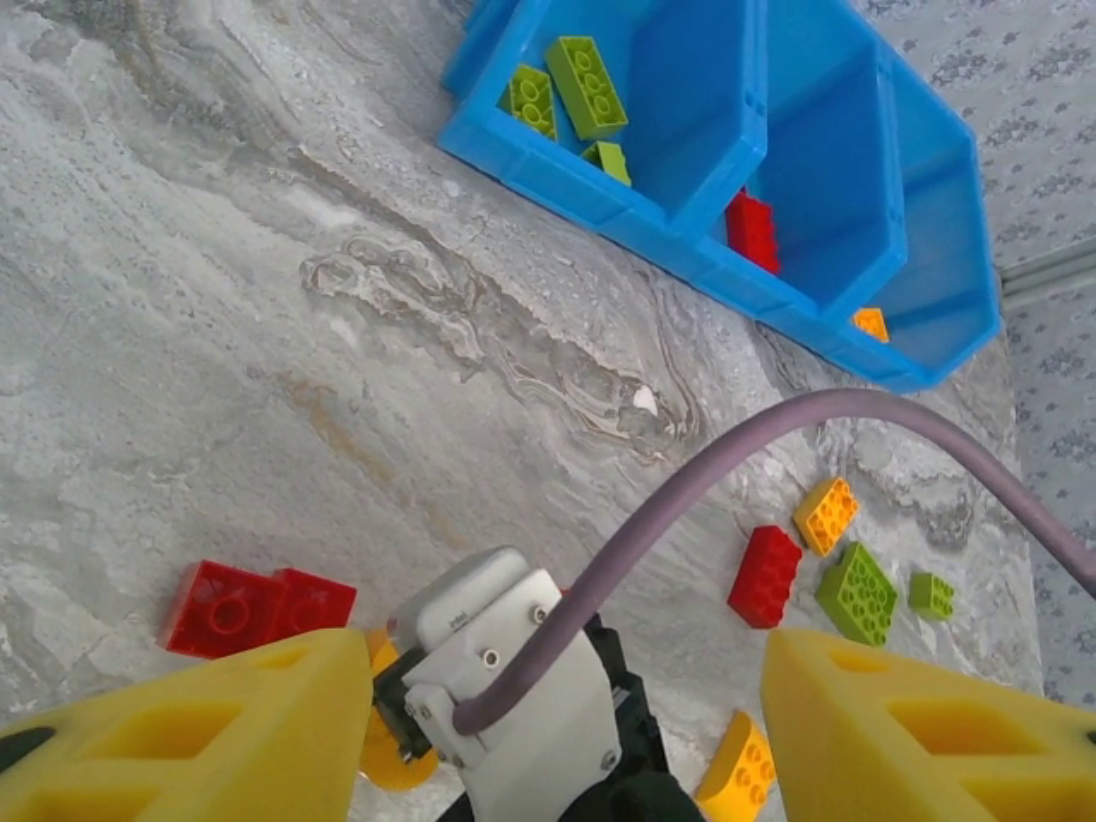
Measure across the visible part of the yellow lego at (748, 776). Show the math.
True size ≈ 3.8 cm
Edge pixels: (712, 759), (769, 787)
Size in pixels = √((769 - 712)² + (787 - 759)²) = 64 px
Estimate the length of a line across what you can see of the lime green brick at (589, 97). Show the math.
True size ≈ 7.0 cm
Edge pixels: (563, 38), (607, 136)
Size in pixels = √((607 - 563)² + (136 - 38)²) = 107 px
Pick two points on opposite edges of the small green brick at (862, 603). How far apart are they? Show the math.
True size ≈ 7.0 cm
Edge pixels: (834, 565), (886, 635)
Size in pixels = √((886 - 834)² + (635 - 565)²) = 87 px
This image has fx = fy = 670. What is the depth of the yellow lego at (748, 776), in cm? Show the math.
Depth = focal length × true size / size in pixels = 670 × 3.8 / 64 = 39.8 cm
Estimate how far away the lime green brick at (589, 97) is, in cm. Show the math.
Depth = focal length × true size / size in pixels = 670 × 7.0 / 107 = 43.8 cm
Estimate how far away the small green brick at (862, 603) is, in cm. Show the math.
Depth = focal length × true size / size in pixels = 670 × 7.0 / 87 = 53.9 cm
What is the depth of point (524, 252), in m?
0.412
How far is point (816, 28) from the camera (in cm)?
51.1
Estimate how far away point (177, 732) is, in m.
0.071
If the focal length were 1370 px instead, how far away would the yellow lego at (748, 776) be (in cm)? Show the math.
Depth = focal length × true size / size in pixels = 1370 × 3.8 / 64 = 81.3 cm
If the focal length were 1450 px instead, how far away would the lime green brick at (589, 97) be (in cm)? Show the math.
Depth = focal length × true size / size in pixels = 1450 × 7.0 / 107 = 94.9 cm
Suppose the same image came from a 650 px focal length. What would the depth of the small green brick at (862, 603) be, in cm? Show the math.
Depth = focal length × true size / size in pixels = 650 × 7.0 / 87 = 52.3 cm
